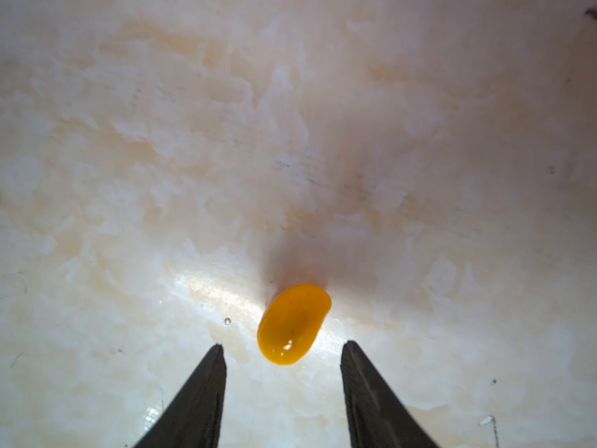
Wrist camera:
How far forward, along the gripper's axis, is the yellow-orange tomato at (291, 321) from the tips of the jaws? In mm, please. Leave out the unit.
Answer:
18
